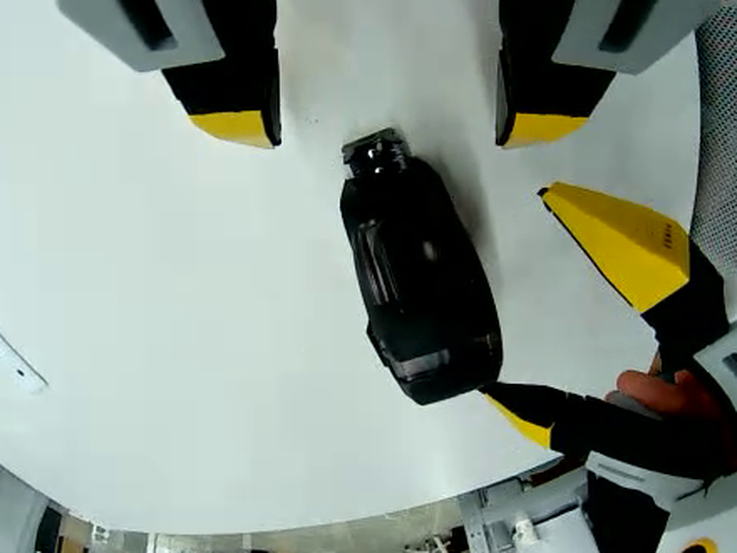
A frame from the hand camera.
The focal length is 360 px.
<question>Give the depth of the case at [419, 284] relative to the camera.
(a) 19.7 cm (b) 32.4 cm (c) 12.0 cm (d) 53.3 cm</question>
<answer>c</answer>
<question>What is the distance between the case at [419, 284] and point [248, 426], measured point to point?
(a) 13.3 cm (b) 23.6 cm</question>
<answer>b</answer>
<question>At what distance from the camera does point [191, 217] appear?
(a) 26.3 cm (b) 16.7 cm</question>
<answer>b</answer>
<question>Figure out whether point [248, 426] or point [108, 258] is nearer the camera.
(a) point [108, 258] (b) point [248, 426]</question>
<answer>a</answer>
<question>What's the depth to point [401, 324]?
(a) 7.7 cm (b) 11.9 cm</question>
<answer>b</answer>
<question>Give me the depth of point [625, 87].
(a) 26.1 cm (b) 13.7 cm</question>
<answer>b</answer>
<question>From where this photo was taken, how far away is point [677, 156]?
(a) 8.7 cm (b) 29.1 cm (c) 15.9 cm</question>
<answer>c</answer>
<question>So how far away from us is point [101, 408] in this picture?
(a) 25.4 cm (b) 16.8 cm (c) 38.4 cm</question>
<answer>a</answer>
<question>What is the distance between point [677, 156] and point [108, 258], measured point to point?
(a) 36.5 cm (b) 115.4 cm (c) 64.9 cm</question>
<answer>a</answer>
